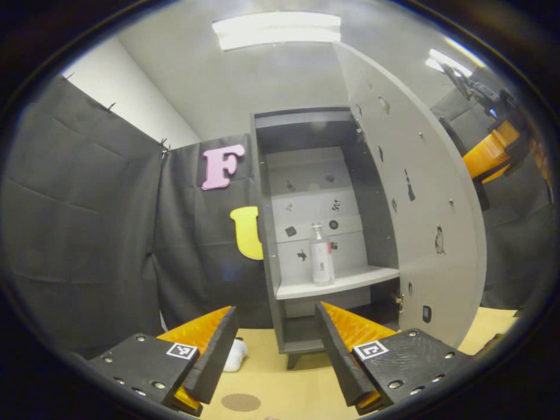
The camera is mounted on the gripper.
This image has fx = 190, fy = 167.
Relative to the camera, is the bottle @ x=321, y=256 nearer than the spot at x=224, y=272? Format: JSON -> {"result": true}
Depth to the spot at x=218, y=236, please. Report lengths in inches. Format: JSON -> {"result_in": 37.9}
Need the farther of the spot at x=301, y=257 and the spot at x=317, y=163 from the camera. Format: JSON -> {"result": "spot at x=317, y=163"}
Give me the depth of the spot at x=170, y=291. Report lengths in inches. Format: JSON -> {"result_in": 32.7}
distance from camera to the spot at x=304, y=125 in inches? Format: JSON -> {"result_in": 24.2}
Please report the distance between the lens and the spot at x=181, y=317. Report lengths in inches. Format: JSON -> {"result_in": 30.9}
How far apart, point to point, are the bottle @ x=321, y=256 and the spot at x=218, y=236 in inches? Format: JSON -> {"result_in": 25.5}
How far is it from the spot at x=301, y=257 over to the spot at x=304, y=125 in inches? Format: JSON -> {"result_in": 23.4}
